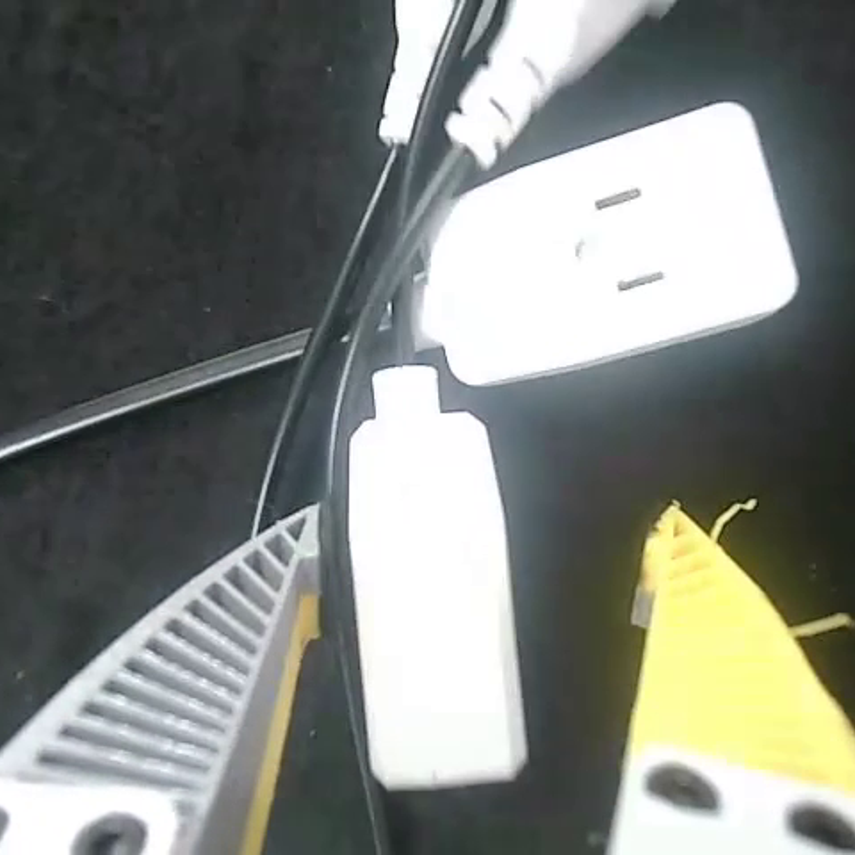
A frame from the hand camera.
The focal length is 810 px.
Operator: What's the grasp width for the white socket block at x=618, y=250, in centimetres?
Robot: About 2.9 centimetres.
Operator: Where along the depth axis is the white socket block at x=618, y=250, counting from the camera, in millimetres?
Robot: About 114 millimetres.
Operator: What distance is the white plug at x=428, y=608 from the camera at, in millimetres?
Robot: About 103 millimetres.
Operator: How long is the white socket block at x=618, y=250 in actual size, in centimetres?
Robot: About 5.0 centimetres.
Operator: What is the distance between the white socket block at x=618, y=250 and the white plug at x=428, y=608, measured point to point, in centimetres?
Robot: About 5.6 centimetres.
